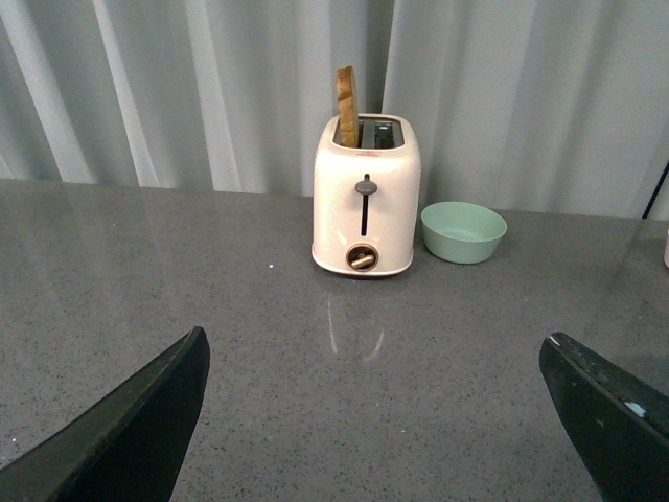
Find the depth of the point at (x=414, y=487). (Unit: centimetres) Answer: 31.3
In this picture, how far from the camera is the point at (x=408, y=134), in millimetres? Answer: 552
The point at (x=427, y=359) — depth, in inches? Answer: 16.9
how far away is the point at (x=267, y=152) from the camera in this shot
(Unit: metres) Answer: 0.754
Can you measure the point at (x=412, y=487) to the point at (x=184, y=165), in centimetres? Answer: 67.9
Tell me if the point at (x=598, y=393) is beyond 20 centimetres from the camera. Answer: No
